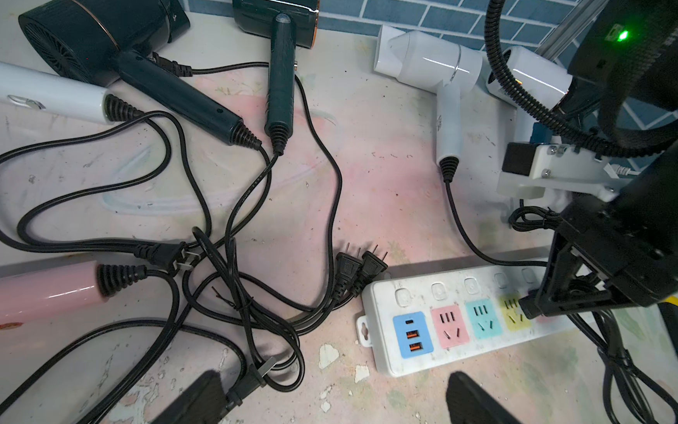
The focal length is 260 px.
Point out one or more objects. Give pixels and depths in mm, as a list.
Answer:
- loose plug (253, 377): 192 mm

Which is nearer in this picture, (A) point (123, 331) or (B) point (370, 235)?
(A) point (123, 331)

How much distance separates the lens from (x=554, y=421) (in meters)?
0.262

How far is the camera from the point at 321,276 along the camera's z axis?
26.2 centimetres

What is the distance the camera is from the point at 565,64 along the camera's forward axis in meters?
0.603

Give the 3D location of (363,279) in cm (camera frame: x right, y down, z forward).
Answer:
(2.4, 6.5, 26.1)

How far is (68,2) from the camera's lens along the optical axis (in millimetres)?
237

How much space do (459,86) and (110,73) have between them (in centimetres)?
43.6

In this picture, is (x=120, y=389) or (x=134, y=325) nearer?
(x=120, y=389)

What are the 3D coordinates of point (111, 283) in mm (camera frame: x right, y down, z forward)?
(-174, 51, 194)

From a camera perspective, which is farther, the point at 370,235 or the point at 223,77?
the point at 223,77

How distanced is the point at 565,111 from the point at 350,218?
430 millimetres

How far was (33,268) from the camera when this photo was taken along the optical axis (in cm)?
20.0

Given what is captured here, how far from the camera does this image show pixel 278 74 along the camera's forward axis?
1.044ft

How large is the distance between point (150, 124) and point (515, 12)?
2.145 feet

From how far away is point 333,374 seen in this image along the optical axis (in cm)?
22.6

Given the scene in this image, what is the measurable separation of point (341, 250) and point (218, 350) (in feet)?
0.460

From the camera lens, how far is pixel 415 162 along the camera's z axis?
0.363 meters
